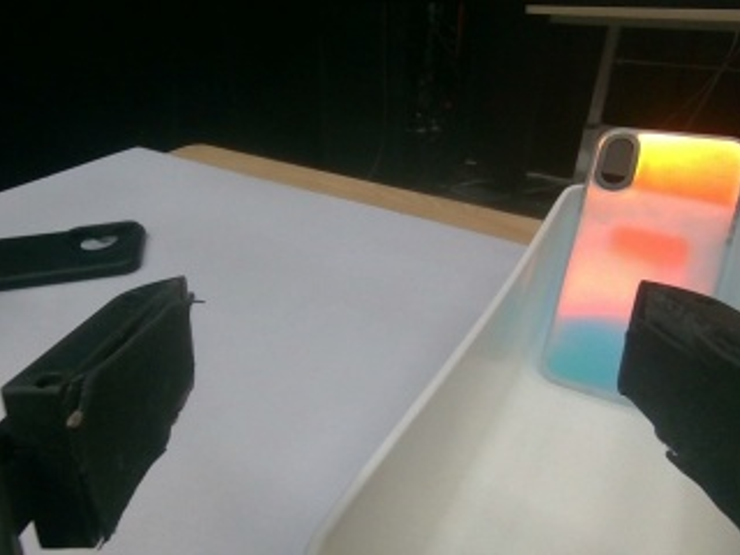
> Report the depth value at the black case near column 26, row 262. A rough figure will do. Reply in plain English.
The camera is separated from the black case near column 26, row 262 by 15 in.
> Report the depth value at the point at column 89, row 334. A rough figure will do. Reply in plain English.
The camera is separated from the point at column 89, row 334 by 3 in.
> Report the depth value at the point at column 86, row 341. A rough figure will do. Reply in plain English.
The camera is separated from the point at column 86, row 341 by 3 in.
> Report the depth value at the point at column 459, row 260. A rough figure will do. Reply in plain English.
The camera is separated from the point at column 459, row 260 by 16 in.
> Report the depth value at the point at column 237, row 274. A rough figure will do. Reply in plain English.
The camera is separated from the point at column 237, row 274 by 15 in.
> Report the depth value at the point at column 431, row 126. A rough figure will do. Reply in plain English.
The camera is separated from the point at column 431, row 126 by 76 in.
